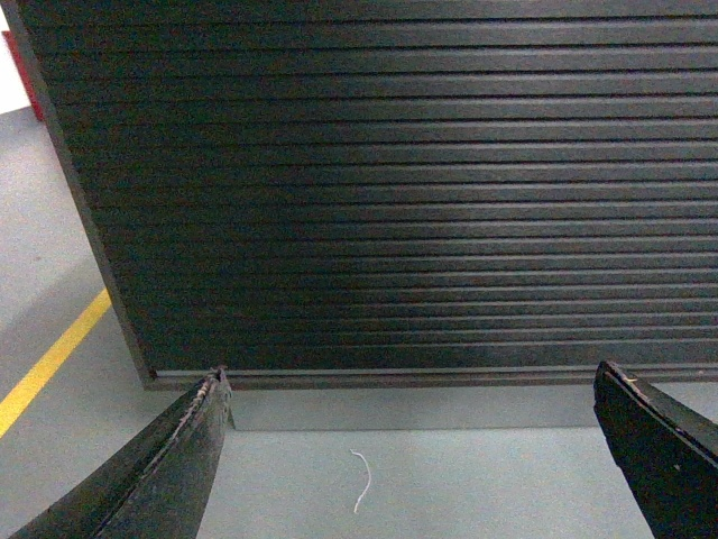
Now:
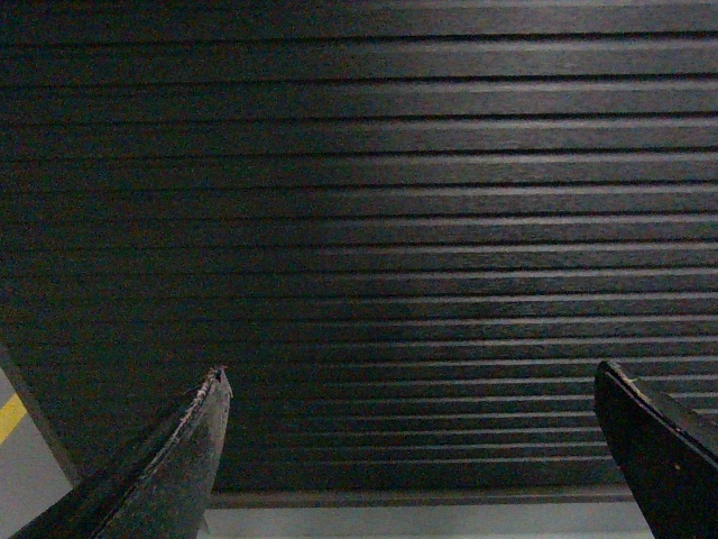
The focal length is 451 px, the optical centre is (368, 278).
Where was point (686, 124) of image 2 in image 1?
[552, 80]
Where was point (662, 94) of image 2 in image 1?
[534, 61]
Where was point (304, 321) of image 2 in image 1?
[308, 225]
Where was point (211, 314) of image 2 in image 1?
[244, 220]
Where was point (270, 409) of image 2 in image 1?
[284, 298]
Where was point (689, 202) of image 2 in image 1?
[563, 134]
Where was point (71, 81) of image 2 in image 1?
[163, 56]
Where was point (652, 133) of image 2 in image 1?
[531, 86]
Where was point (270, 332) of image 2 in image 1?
[285, 234]
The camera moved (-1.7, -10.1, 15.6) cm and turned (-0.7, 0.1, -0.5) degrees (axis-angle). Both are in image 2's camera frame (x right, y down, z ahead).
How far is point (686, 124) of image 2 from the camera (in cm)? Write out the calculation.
In image 1: (552, 80)
Lens distortion: small
With the camera's turn undone = (552, 80) rotated by (0.7, -0.1, 0.5) degrees = (554, 75)
Parallax in x = 554 − 686 = -132 px
Pixels from centre = 554 − 368 = 186 px
Depth = (focal length × move right − pixels from centre × move ahead) / parallax = (451 × (-1.7) − 186 × 15.6) / (-132) = (-766.7 − 2901.6) / (-132) = -3668.3 / (-132) = 27.8 cm
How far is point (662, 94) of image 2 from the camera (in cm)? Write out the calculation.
In image 1: (534, 61)
Lens distortion: small
With the camera's turn undone = (534, 61) rotated by (0.7, -0.1, 0.5) degrees = (536, 56)
Parallax in x = 536 − 662 = -126 px
Pixels from centre = 536 − 368 = 168 px
Depth = (focal length × move right − pixels from centre × move ahead) / parallax = (451 × (-1.7) − 168 × 15.6) / (-126) = (-766.7 − 2620.8) / (-126) = -3387.5 / (-126) = 26.9 cm
